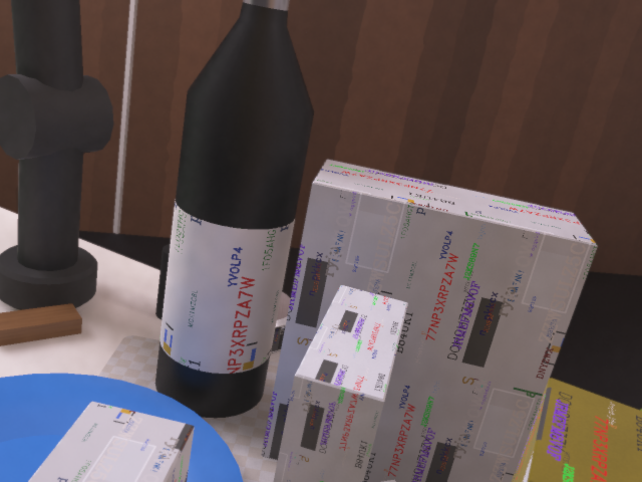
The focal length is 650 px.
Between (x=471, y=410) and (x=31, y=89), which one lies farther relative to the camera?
(x=31, y=89)

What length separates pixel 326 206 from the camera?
394mm

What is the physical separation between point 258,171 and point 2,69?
2.470 meters

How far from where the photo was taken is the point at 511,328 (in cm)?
40.4

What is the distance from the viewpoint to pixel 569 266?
15.20 inches

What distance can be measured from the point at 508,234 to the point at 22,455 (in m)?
0.334

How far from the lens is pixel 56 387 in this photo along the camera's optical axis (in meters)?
0.468

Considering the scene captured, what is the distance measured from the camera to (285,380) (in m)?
0.440

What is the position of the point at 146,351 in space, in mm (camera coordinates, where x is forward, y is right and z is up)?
(559, -149, -95)

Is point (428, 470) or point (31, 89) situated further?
point (31, 89)

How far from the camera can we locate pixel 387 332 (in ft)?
1.030

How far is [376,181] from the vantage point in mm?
420

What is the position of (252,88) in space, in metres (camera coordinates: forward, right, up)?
(0.411, -0.043, 0.096)

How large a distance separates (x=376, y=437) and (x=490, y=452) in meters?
0.076

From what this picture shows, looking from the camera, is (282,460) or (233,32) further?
(233,32)

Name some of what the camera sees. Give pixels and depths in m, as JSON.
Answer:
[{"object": "box", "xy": [458, 319], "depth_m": 0.407}, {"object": "bottle", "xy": [234, 215], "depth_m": 0.434}, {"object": "block", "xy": [34, 324], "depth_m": 0.539}]

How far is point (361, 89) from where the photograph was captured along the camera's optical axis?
9.402 ft

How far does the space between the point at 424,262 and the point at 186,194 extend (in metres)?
0.168
